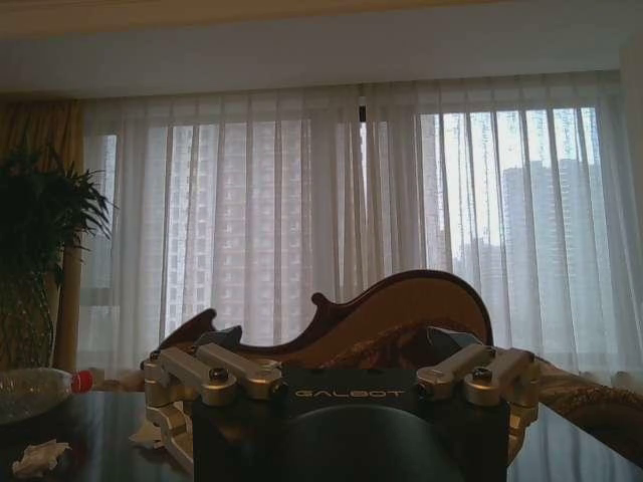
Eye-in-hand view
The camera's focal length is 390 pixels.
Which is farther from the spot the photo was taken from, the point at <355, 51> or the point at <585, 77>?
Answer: point at <585, 77>
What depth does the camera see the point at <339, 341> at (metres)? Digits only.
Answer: 1.86
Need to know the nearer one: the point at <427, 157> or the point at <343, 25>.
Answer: point at <343, 25>
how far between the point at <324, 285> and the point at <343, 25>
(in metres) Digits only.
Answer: 1.48
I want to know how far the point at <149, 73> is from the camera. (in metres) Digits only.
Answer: 2.36
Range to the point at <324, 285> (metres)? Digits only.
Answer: 2.54
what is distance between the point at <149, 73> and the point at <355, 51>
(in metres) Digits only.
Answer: 1.24
